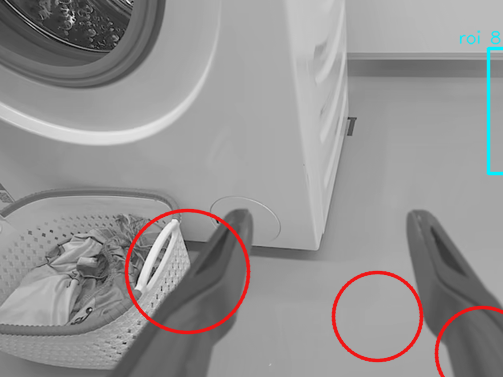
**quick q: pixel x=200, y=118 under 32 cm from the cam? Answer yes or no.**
No

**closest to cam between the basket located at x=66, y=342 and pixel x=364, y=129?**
basket located at x=66, y=342

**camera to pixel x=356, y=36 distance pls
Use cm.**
102.7

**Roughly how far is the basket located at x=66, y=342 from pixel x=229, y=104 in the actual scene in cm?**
33.4

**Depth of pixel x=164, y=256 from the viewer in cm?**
51.3

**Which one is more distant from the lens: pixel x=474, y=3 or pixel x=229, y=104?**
pixel x=474, y=3

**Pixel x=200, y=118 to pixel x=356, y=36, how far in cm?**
69.3

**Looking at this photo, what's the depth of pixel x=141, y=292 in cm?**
46.5

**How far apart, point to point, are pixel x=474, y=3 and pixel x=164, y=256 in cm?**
90.4

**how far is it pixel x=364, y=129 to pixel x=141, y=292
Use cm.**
64.6

